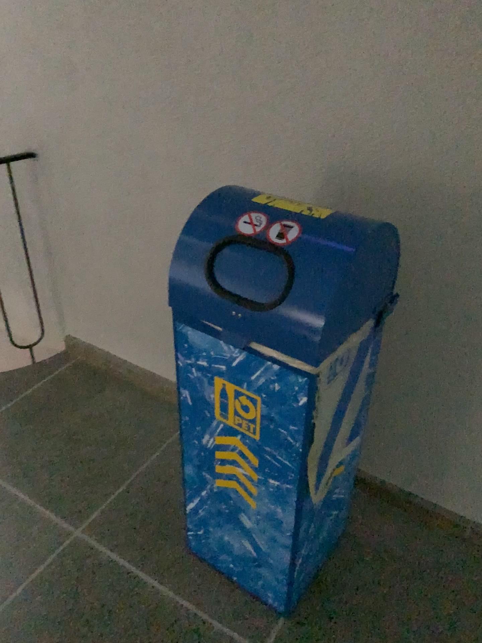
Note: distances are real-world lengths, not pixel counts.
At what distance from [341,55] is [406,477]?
4.22 feet

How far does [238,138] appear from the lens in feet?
5.00

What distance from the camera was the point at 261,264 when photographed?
1.04 meters

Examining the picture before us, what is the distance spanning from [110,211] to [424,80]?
118 centimetres

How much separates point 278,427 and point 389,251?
442 millimetres

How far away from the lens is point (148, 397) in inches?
88.2

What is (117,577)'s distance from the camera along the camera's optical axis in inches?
61.6

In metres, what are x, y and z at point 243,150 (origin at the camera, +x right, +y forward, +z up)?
(0.01, 1.53, 0.47)

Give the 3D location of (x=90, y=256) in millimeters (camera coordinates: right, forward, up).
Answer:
(-603, 2152, 235)

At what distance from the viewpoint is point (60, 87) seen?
5.99 ft

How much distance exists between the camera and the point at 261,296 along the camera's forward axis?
3.39ft

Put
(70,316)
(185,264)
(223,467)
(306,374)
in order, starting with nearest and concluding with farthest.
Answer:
(306,374) < (185,264) < (223,467) < (70,316)

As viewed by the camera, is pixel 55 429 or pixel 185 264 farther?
pixel 55 429

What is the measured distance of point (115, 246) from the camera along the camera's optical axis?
2031 millimetres

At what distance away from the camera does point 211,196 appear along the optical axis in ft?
3.84

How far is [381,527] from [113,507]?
2.88 feet

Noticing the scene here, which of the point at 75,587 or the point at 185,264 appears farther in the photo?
the point at 75,587

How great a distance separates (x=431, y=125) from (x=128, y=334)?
146 centimetres

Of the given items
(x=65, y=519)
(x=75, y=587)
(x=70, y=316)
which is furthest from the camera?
(x=70, y=316)

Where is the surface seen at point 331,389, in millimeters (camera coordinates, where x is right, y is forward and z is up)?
(192, 1123, -157)

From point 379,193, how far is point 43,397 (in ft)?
5.25

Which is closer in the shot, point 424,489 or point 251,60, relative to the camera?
point 251,60

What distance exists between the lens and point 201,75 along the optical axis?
4.91 feet
